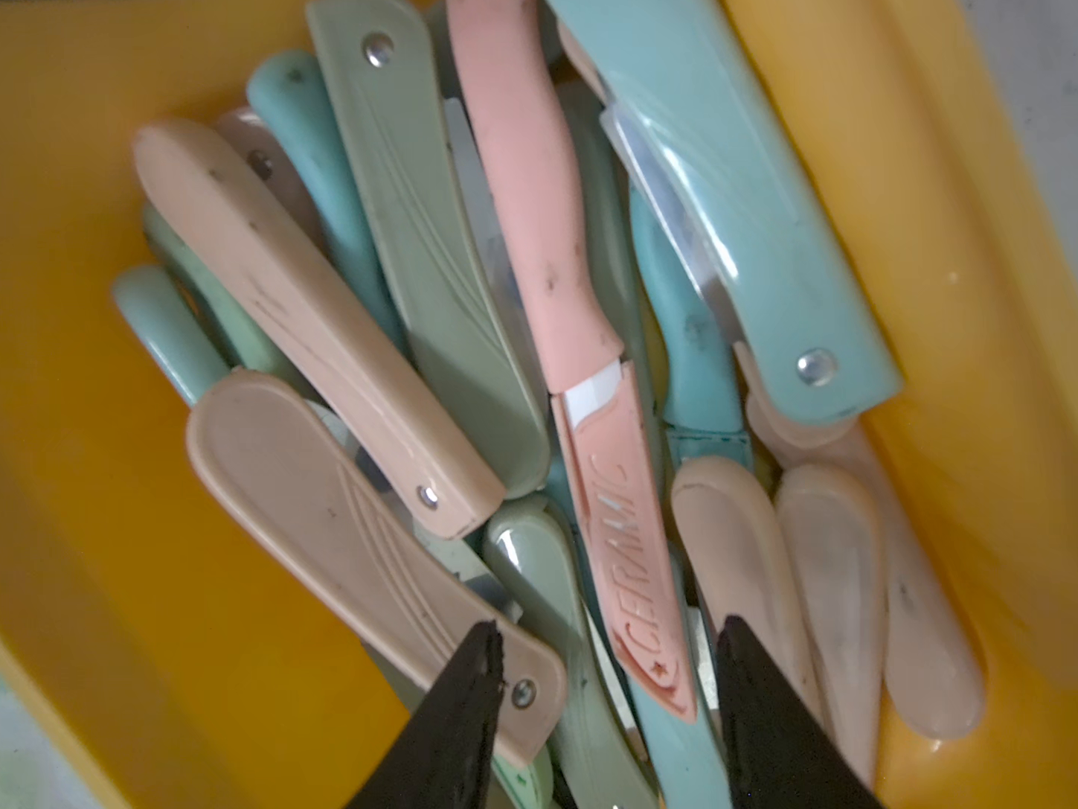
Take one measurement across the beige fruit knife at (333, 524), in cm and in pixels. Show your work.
Physical size ~ 10.0 cm
Edge pixels: (204, 394), (546, 739)
Size in pixels = sqrt((546 - 204)**2 + (739 - 394)**2) = 486 px
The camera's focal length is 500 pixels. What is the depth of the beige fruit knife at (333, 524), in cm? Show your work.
Depth = focal length * physical size / size in pixels = 500 * 10.0 / 486 = 10.3 cm
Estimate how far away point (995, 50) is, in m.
0.105
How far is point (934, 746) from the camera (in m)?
0.130
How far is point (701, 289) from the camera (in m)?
0.095
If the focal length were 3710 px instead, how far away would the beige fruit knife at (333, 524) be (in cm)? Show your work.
Depth = focal length * physical size / size in pixels = 3710 * 10.0 / 486 = 76.3 cm
